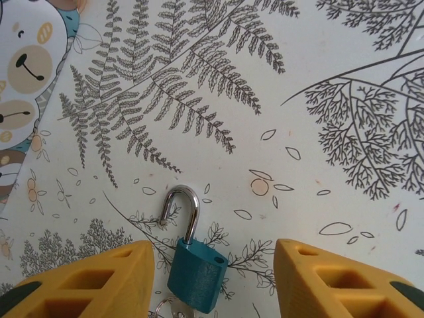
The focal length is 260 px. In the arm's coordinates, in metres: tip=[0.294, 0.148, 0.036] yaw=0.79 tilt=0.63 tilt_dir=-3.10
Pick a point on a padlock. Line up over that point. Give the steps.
Padlock: pixel (197, 274)
Going straight down, the gripper lands at: (238, 234)
Offset right in the picture ≈ -0.016 m
Offset up in the picture ≈ -0.017 m
Picture right, in the arm's axes = (cos(yaw), sin(yaw)) = (cos(0.79), sin(0.79)) = (0.704, 0.710)
Picture up, in the arm's axes = (-sin(yaw), cos(yaw)) = (-0.710, 0.704)
Move = offset right · picture right + offset up · picture up = -0.016 · (0.704, 0.710) + (-0.017) · (-0.710, 0.704) = (0.001, -0.023) m
New position = tip + move = (0.294, 0.148) + (0.001, -0.023) = (0.295, 0.125) m
Length of the move = √(0.001² + (-0.023)²) = 0.023 m
Lined up before moving (within 0.02 m)? 0.023 ≥ 0.02, so no
